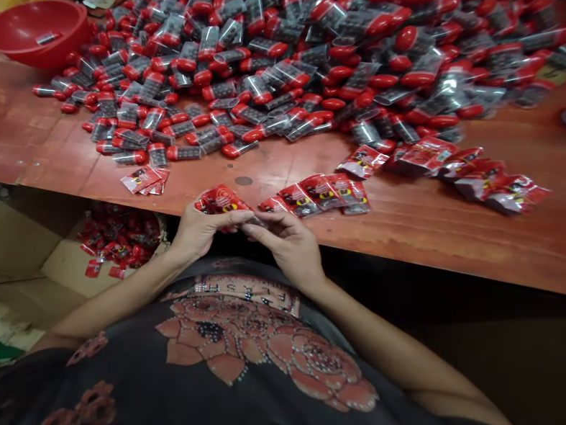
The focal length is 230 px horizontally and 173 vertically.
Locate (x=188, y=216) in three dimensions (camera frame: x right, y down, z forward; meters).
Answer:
(-0.122, 0.010, 0.283)

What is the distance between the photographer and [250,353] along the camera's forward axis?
0.627ft

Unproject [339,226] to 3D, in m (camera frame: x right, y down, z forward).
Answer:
(0.086, 0.029, 0.446)

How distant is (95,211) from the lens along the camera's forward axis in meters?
0.667

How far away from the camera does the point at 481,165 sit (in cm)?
49.0

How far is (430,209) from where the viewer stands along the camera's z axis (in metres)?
0.490

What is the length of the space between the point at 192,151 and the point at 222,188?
0.663ft

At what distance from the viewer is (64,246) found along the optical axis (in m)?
0.630

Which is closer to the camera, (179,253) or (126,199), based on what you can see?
(179,253)

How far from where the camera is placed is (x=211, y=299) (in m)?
0.257

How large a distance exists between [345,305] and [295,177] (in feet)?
0.863

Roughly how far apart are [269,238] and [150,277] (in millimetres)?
163

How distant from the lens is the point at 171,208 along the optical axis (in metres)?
0.387

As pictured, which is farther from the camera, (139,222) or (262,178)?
(139,222)

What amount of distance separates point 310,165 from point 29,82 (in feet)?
2.530

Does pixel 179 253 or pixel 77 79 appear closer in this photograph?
pixel 179 253

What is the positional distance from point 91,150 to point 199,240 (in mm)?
391

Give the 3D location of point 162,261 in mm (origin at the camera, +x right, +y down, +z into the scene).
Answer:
(-147, 85, 262)

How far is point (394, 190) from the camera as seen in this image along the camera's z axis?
47.9 cm

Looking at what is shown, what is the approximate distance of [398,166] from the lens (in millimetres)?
480

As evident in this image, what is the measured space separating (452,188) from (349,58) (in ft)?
1.098
